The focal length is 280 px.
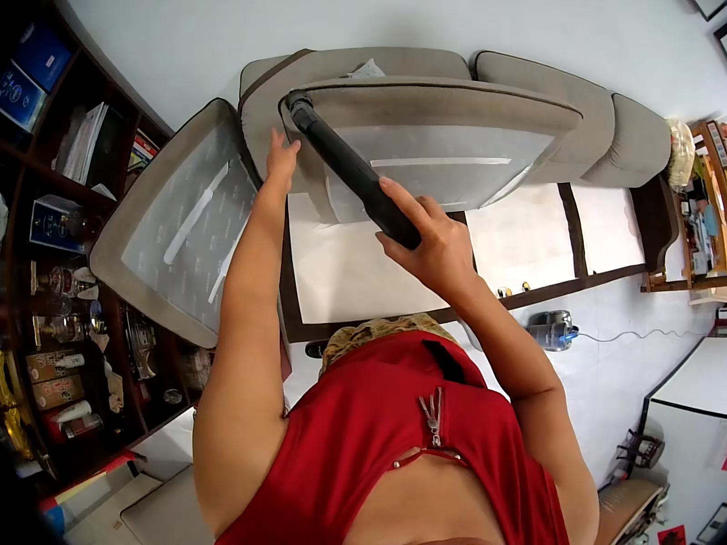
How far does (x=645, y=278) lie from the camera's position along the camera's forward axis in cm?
143.8

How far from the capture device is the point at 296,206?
1.239 m

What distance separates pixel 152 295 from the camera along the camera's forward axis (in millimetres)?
717

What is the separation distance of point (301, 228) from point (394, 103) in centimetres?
79.9

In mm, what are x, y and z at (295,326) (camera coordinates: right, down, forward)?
(-289, 230, 1155)

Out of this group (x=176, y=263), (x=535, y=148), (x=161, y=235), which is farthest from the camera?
(x=176, y=263)

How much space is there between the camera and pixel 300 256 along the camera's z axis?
118.9 cm

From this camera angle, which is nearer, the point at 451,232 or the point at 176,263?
the point at 451,232

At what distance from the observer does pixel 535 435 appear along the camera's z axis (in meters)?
0.257

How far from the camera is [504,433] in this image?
0.242 metres

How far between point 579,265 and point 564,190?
45.4cm

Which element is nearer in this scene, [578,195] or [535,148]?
[535,148]

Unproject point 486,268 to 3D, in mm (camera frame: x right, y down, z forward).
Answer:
(582, -13, 1232)

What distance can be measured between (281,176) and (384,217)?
256mm

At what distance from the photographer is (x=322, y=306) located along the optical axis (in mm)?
1156

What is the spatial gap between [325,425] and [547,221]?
1519 millimetres

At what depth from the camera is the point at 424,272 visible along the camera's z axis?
1.035 feet

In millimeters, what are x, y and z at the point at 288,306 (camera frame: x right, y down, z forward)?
(-319, 144, 1154)

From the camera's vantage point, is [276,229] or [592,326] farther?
[592,326]

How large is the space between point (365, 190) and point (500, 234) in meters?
1.199

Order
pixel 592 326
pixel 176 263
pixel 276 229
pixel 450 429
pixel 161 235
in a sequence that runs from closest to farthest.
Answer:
pixel 450 429, pixel 276 229, pixel 161 235, pixel 176 263, pixel 592 326

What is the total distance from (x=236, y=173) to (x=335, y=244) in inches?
20.95

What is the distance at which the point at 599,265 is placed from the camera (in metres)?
1.222
